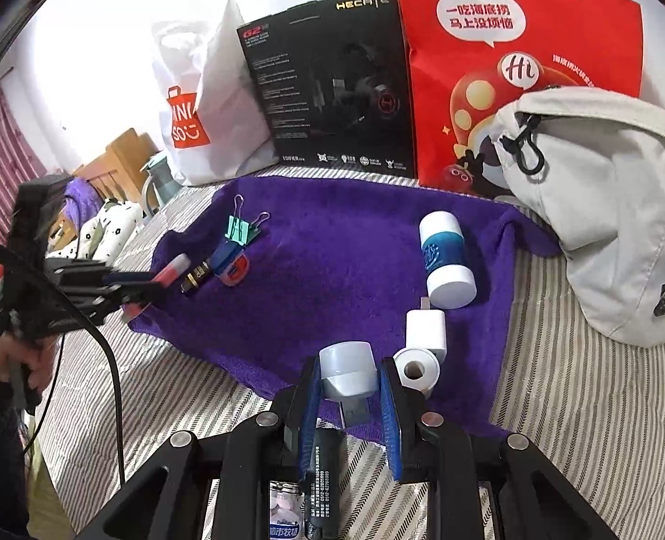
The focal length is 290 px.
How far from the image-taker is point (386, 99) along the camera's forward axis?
0.264 meters

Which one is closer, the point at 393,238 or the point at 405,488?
the point at 405,488

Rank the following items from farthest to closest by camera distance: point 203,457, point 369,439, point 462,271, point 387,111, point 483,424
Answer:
point 387,111 > point 462,271 > point 369,439 > point 483,424 > point 203,457

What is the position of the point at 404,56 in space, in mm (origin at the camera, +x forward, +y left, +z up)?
(216, -66, 212)

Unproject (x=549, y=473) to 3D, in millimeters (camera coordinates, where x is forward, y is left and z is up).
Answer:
(41, -53, -49)

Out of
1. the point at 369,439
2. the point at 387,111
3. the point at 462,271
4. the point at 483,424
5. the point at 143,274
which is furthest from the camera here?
the point at 387,111

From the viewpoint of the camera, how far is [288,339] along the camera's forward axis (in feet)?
0.717

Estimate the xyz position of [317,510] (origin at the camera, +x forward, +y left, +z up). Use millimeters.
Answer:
(125, 12, -143)

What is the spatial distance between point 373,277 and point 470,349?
0.325 ft

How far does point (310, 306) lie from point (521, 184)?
194 millimetres

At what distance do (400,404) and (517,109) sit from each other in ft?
0.661

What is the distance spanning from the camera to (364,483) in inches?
5.49

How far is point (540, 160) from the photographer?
140mm

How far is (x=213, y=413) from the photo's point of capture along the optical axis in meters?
0.193

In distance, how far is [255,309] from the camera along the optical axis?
24.6cm

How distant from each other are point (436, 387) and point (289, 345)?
11.4 centimetres

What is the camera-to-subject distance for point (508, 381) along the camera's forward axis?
15.9 centimetres

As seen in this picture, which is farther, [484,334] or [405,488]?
[484,334]

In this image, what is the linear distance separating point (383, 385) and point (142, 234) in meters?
0.502

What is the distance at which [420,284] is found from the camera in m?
0.222

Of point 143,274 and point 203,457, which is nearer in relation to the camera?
point 203,457

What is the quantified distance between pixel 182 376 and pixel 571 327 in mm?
339

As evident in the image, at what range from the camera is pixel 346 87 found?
274 mm
